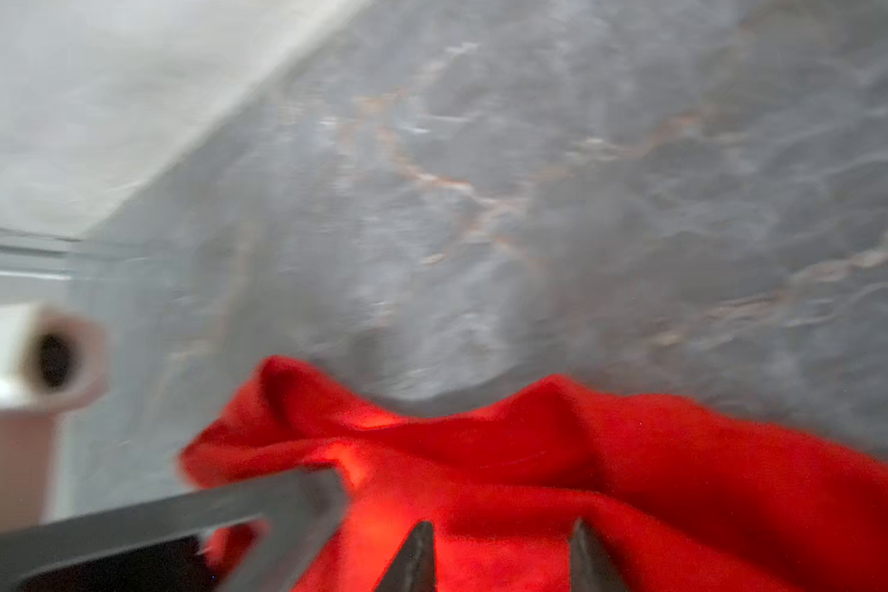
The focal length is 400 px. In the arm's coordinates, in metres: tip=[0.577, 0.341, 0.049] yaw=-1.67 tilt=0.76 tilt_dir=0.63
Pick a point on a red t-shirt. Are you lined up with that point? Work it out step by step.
Red t-shirt: at (699, 511)
Where the gripper would land if lowered vertically: (528, 517)
Error right in the image ≈ 0.041 m
Error up in the image ≈ 0.008 m
Image right, in the arm's axes = (cos(yaw), sin(yaw)) = (cos(-1.67), sin(-1.67)) = (-0.099, -0.995)
Image up, in the arm's axes = (-sin(yaw), cos(yaw)) = (0.995, -0.099)
Move = error right × image right + error up × image up = 0.041 × (-0.099, -0.995) + 0.008 × (0.995, -0.099) = (0.004, -0.042) m
New position = tip + move = (0.577, 0.341) + (0.004, -0.042) = (0.581, 0.299) m
Length of the move = √(0.004² + (-0.042)²) = 0.042 m
Lined up (within 0.02 m)? 0.042 ≥ 0.02, so no
